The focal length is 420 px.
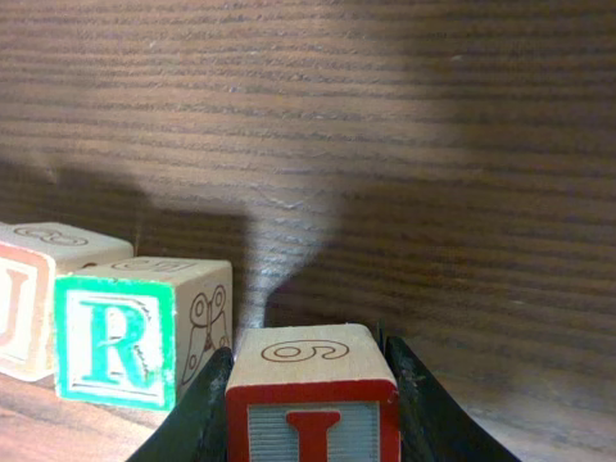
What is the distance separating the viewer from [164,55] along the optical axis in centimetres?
11.2

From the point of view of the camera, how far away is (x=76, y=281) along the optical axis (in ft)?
0.285

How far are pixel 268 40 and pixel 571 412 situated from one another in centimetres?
11.5

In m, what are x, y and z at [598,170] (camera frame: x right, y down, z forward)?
(0.064, -0.013, 0.092)

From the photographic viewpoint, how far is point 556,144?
9.3cm

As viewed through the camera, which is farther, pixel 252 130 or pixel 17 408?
pixel 17 408

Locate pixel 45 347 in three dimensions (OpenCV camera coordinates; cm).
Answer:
(-5.9, 2.6, 9.1)

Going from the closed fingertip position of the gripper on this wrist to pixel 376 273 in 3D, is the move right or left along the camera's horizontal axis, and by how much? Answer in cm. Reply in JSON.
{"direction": "right", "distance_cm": 1.9}

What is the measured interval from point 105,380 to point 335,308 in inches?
2.16

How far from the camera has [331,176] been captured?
104 millimetres

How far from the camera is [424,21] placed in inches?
3.82

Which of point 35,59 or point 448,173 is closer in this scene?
point 448,173

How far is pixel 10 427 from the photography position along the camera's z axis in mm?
132

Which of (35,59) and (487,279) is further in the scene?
(35,59)

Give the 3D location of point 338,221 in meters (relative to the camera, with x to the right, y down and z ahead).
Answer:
(0.008, -0.002, 0.105)

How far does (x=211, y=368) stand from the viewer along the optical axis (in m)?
0.079

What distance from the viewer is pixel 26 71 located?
12.1 centimetres

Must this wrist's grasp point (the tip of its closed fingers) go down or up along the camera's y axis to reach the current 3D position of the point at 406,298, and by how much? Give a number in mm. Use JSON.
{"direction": "up", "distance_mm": 18}

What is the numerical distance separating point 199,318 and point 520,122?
0.085 meters

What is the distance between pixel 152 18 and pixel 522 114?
98 millimetres

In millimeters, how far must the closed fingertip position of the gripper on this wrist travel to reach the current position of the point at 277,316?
20

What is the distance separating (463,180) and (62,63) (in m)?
0.116

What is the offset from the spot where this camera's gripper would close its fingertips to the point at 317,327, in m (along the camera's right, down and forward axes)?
(0.005, -0.011, 0.004)

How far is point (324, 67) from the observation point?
0.103 meters

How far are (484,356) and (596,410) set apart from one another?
0.026 metres
